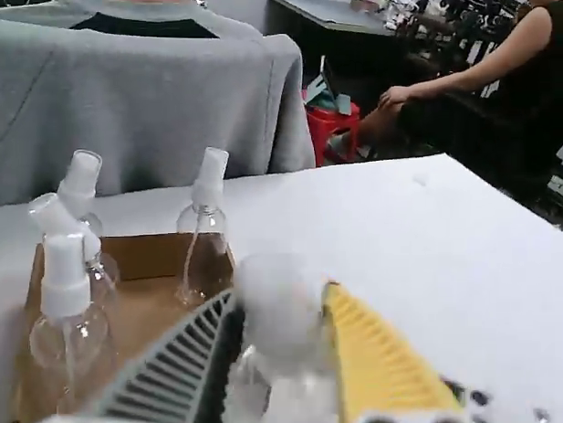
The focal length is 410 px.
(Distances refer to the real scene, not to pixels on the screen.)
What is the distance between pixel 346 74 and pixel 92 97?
1889 mm

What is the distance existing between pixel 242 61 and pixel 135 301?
0.284 metres

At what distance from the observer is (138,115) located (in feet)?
1.477

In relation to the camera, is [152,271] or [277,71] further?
[277,71]

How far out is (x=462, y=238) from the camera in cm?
52.8

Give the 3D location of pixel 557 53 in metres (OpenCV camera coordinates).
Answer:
(0.765, -0.437, 1.142)

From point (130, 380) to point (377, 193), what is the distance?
0.532m

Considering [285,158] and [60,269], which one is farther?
[285,158]

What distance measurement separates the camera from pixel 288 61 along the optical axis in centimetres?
50.8

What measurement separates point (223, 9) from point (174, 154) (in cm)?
184.2

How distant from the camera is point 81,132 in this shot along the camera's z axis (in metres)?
0.433

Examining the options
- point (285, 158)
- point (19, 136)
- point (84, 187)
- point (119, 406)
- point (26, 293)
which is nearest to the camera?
point (119, 406)

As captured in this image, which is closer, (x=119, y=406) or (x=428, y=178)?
(x=119, y=406)

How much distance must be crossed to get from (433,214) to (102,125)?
16.88 inches

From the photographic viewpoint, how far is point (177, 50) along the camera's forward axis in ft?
1.400

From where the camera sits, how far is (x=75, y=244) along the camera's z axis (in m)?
0.210

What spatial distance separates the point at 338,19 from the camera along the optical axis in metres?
1.819

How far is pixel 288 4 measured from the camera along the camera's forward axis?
1953 mm

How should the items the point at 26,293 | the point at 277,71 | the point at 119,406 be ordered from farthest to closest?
the point at 277,71 → the point at 26,293 → the point at 119,406

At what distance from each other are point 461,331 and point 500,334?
4.0cm

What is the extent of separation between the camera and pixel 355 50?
2.073 m

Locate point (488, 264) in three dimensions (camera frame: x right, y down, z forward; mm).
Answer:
(246, 63, 494)

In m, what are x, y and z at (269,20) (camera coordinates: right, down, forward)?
(-0.064, -1.025, 2.221)
